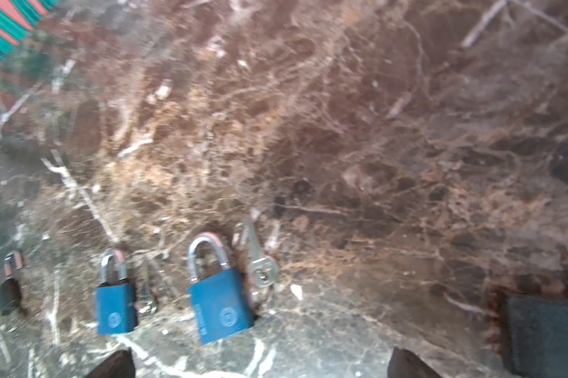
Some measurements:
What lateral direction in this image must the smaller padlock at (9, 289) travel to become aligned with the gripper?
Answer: Right.
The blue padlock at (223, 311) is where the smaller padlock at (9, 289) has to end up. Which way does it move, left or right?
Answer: Right.
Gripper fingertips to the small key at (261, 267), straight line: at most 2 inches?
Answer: No.
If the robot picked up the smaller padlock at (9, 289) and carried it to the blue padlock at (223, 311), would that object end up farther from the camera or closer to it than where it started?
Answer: Closer.
